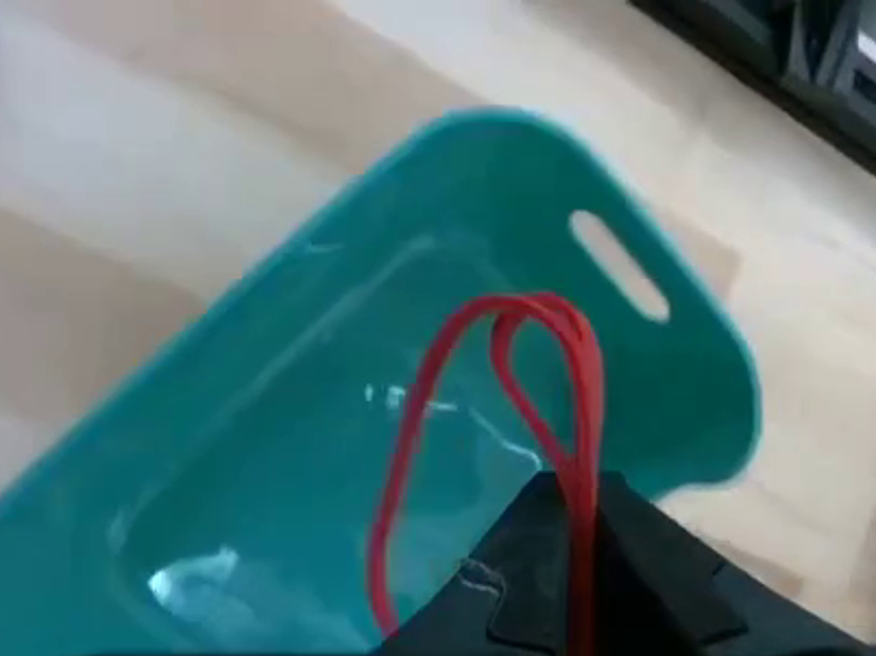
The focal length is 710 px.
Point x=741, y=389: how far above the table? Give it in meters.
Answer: 0.056 metres
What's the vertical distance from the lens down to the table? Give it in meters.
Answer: 0.200 metres
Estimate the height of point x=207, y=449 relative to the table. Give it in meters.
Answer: 0.000 metres
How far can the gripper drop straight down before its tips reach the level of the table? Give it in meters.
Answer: 0.099 metres
